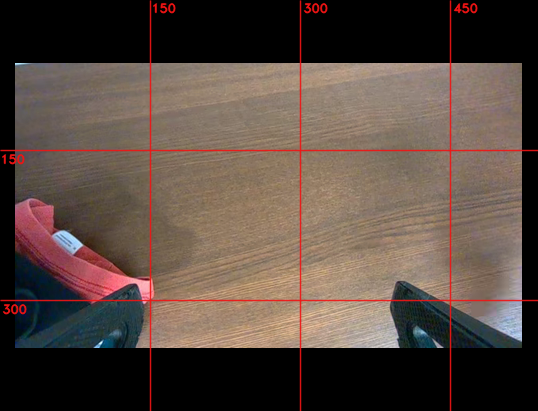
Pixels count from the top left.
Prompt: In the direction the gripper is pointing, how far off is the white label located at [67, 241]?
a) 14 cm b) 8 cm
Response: a

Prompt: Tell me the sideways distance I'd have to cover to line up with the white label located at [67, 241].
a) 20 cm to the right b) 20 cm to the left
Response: b

